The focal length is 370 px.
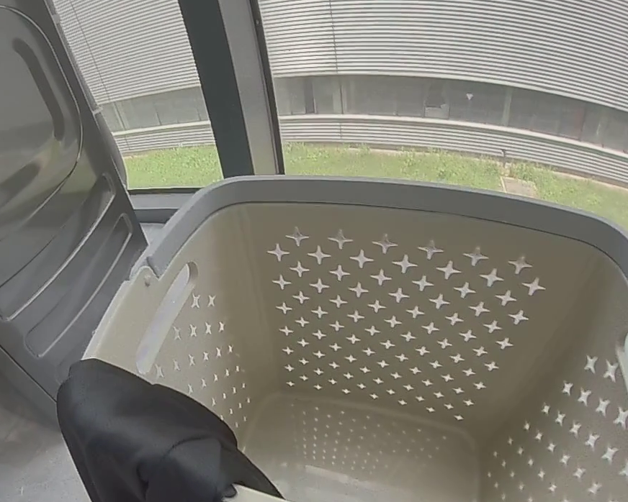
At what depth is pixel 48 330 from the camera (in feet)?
1.379

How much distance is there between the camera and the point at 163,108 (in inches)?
31.35

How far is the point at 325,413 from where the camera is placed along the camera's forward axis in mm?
520

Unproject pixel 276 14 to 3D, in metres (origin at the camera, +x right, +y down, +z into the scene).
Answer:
(-0.040, -0.421, 0.636)

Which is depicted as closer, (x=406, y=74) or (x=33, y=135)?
(x=33, y=135)

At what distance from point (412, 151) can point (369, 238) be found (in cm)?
48.9

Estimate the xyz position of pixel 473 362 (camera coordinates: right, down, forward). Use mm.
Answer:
(183, 114, 413)

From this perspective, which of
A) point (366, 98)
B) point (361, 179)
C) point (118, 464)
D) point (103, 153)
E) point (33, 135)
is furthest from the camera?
point (366, 98)

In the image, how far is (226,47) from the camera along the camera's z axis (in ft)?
1.877

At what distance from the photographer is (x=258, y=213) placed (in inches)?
14.00

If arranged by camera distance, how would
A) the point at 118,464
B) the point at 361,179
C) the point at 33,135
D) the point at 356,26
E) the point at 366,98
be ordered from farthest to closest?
the point at 366,98, the point at 356,26, the point at 33,135, the point at 361,179, the point at 118,464

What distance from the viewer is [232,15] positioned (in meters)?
0.573

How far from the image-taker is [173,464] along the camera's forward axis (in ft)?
0.475

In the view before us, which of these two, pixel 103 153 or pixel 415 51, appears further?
pixel 415 51

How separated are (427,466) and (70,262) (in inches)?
22.85

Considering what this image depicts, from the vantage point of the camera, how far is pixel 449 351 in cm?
41.6

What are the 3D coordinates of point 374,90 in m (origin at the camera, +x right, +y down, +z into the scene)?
(0.123, -0.297, 0.719)

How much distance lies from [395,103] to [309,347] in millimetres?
499

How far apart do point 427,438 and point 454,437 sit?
0.125ft

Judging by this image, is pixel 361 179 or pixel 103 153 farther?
pixel 103 153

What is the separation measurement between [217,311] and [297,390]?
0.759 feet

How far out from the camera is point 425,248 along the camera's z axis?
1.140 ft

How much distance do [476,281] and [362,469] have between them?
0.952 feet
